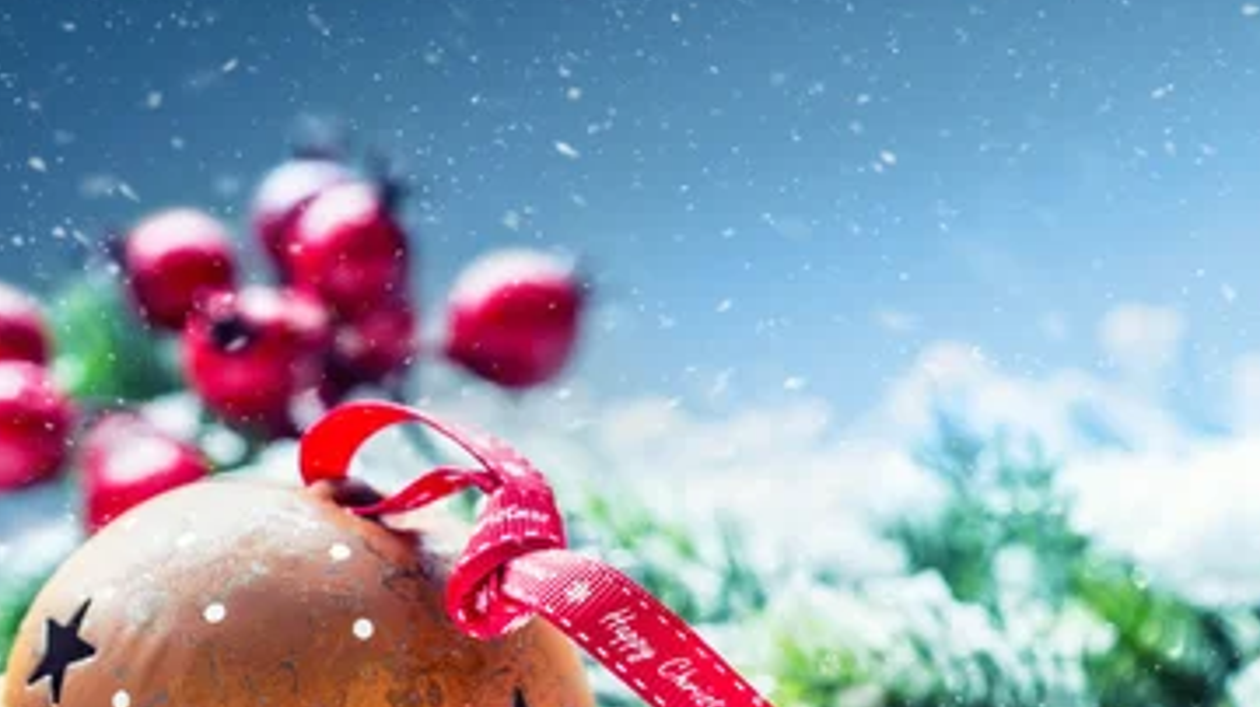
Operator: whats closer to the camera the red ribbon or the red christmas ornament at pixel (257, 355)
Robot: the red ribbon
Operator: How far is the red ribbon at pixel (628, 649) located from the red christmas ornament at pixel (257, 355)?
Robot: approx. 16 cm
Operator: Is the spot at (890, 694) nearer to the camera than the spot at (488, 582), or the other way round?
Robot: the spot at (488, 582)
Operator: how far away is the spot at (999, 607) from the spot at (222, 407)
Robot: approx. 13 cm
